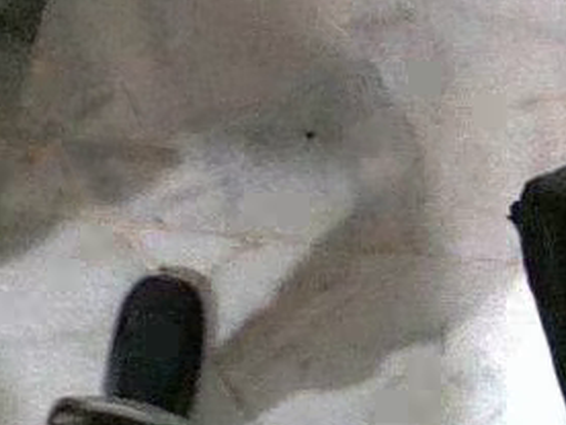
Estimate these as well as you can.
**Question:** the depth at the spot at pixel 48,181? Reply in plain English.
**Answer:** Estimated at 24.5 in.

**Question:** Compute the depth of the spot at pixel 224,259 in camera coordinates. Reply in plain English.
**Answer:** Depth: 25.4 in.

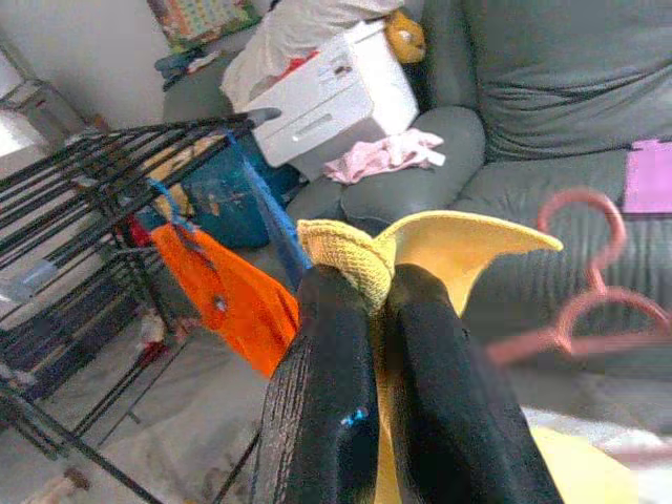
**Question:** the depth at the spot at pixel 334,266? Reply in plain English.
**Answer:** Estimated at 3.3 in.

**Question:** Compute the depth of the spot at pixel 342,235 in camera coordinates. Reply in plain English.
**Answer:** Depth: 3.1 in.

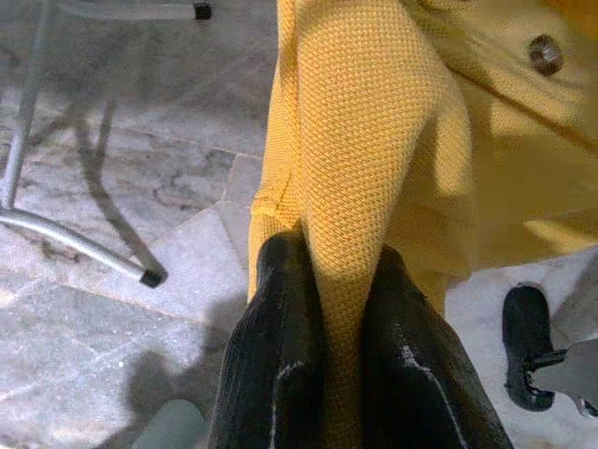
**Question:** the depth at the spot at pixel 296,194? Reply in plain English.
**Answer:** Estimated at 3.4 in.

**Question:** Compute the depth of the spot at pixel 105,203 in camera coordinates. Reply in plain English.
**Answer:** Depth: 26.6 in.

